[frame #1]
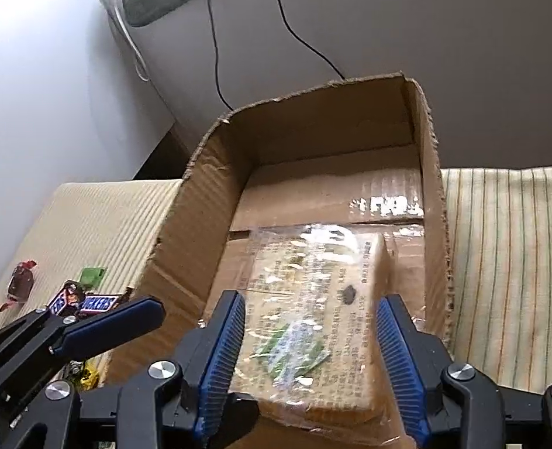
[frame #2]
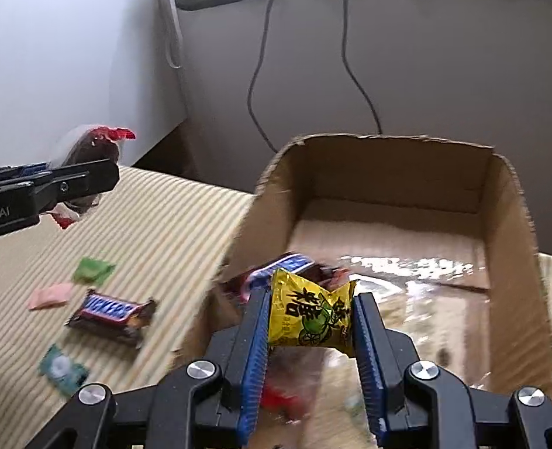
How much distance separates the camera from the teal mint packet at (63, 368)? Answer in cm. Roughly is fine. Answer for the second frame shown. 22
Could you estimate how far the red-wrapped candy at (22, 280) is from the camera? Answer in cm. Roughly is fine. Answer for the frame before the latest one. 37
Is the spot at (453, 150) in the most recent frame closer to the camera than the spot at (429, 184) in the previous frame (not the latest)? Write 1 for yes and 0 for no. 0
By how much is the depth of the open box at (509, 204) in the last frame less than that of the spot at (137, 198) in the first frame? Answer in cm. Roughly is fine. 19
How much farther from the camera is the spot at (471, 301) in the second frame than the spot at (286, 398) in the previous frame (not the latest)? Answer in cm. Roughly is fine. 6
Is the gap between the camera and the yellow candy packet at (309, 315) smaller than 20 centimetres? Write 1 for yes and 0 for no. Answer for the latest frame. 1
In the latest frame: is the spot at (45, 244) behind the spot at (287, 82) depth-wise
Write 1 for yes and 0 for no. 0
